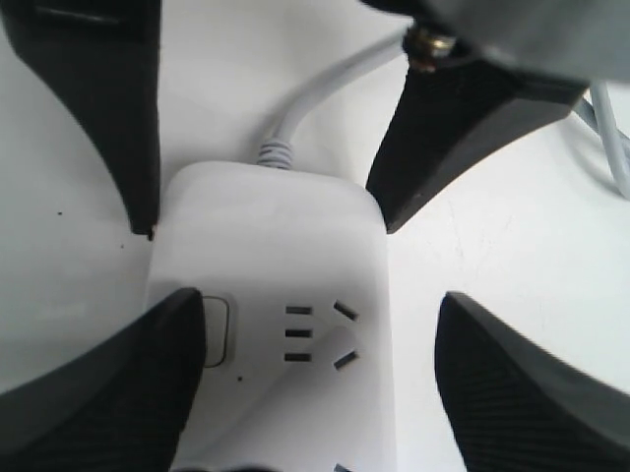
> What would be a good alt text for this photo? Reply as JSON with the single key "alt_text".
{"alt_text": "Black gripper fingers around a white power strip with a cord, lying on a pale surface"}
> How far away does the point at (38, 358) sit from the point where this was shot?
Estimated at 14.1 centimetres.
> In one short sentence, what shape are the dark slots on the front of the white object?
They are short, narrow rectangles.
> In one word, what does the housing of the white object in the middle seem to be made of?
Plastic
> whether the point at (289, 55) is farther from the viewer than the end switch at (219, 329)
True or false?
True.
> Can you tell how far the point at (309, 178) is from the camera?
15.4 centimetres or so.
